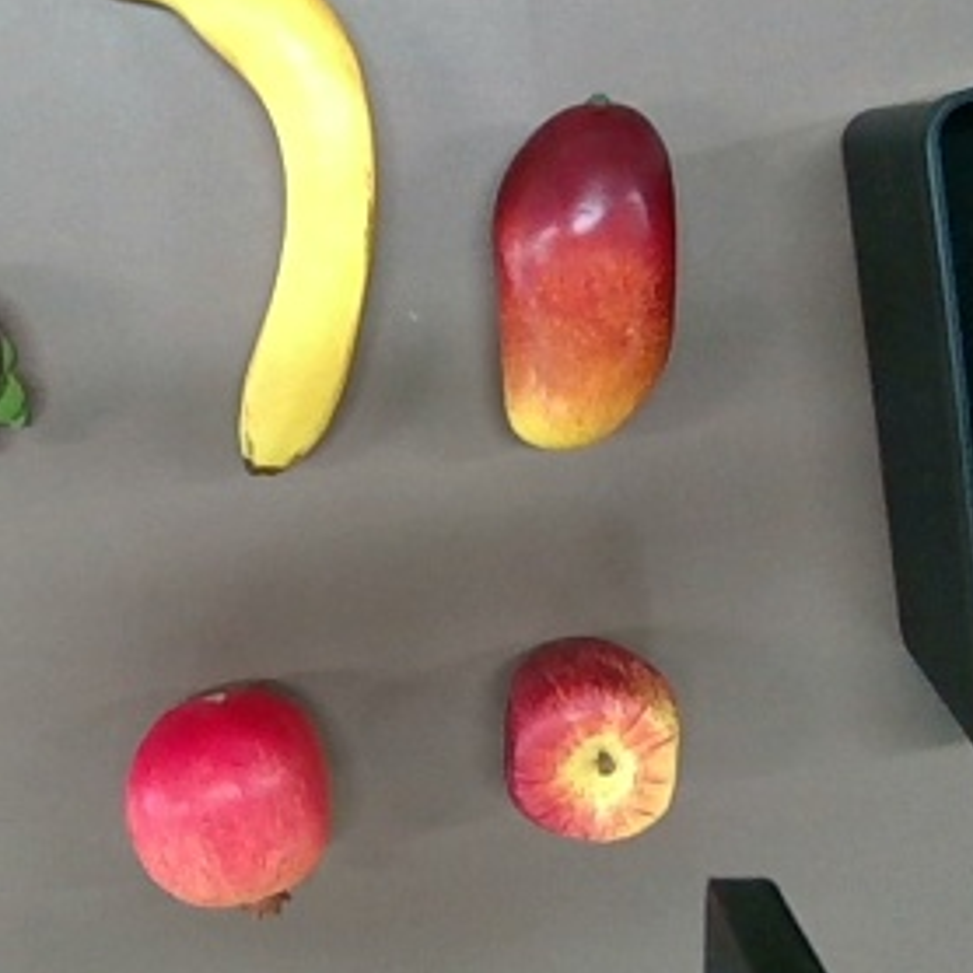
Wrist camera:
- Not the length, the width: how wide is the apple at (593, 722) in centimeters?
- 6.1 centimetres.
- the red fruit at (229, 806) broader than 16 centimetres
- No.
